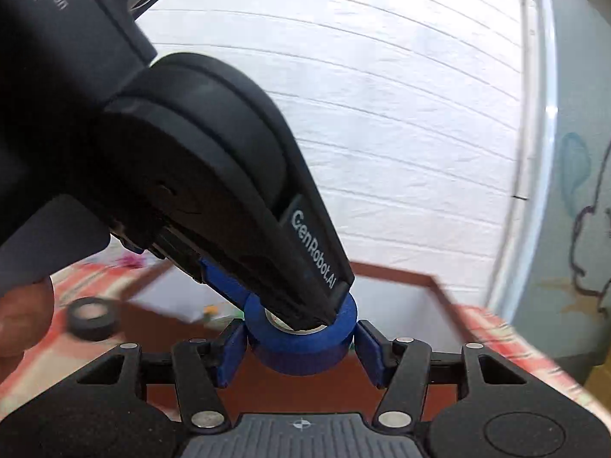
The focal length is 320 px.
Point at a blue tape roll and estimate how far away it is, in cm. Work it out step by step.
Pixel: (286, 352)
Edges: (248, 334), (352, 334)
Size in the image = 352 - 248 = 104 px
Actual size ~ 4.4 cm
Distance = focal length * actual size / size in the image = 320 * 4.4 / 104 = 13.5 cm
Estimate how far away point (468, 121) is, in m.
0.552
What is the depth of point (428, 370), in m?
0.078
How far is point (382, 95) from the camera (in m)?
0.522
